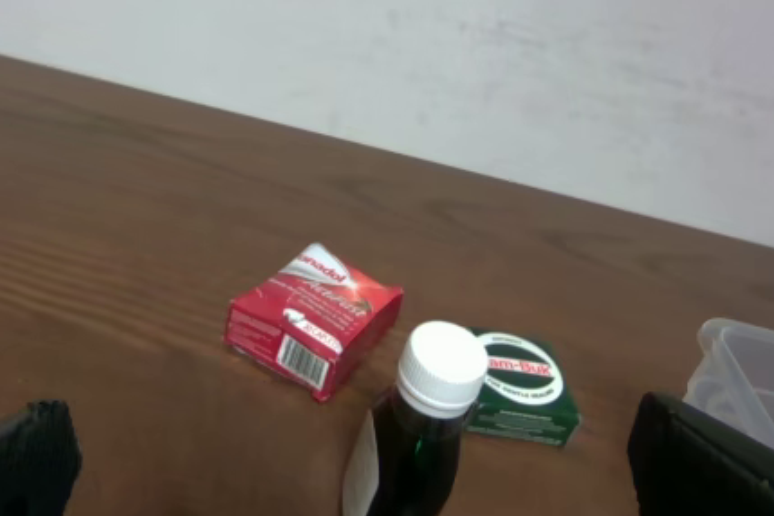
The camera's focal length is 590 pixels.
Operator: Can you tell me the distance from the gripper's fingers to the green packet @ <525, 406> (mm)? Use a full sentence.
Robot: From the fingertips, the distance to the green packet @ <525, 406> comes to 251mm.
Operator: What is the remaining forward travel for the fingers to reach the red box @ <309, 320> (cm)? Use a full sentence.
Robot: The approach-axis offset between the TCP and the red box @ <309, 320> is 19.1cm.
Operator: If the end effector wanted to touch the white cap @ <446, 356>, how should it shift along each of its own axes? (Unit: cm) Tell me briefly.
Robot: Shift 3.7cm to the right, 6.1cm down and 9.2cm forward.
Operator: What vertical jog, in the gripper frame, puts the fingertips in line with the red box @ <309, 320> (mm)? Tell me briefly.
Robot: You'd move 117mm down.
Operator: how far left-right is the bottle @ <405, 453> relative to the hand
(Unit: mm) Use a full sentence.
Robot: Lining my fingers up with the bottle @ <405, 453> takes a sideways move of 24mm to the right.
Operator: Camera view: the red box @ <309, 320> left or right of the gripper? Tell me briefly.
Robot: The red box @ <309, 320> is positioned to the gripper's left.
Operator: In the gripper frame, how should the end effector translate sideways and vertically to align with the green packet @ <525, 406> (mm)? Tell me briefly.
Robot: Shift 100mm to the right and 157mm down.
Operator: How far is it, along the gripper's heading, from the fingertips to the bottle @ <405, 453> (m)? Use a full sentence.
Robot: The remaining forward travel before the fingers are even with the bottle @ <405, 453> is 0.084m.
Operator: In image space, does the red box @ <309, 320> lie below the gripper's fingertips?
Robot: No.
